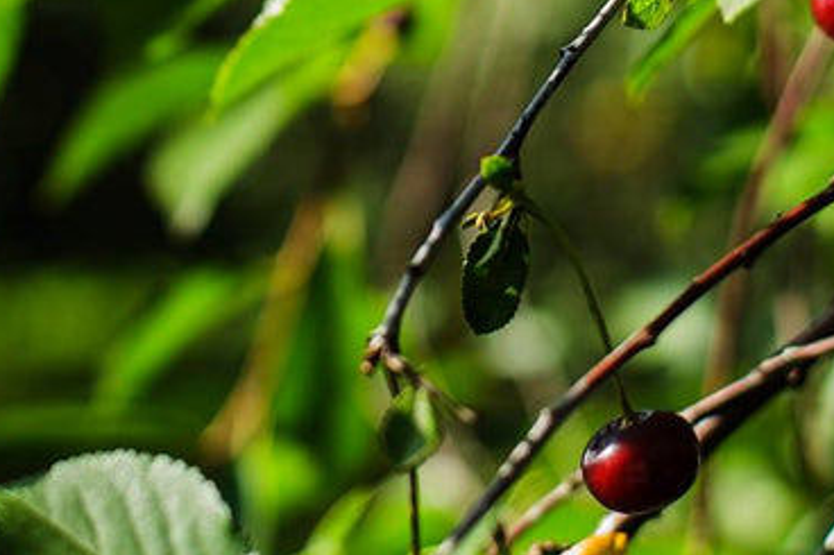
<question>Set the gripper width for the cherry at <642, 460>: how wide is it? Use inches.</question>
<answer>About 0.7 inches</answer>
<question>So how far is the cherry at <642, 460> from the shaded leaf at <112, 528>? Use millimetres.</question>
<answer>About 105 millimetres</answer>
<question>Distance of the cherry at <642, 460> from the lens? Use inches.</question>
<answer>About 14.0 inches</answer>
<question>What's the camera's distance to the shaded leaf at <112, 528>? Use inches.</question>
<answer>About 16.4 inches</answer>
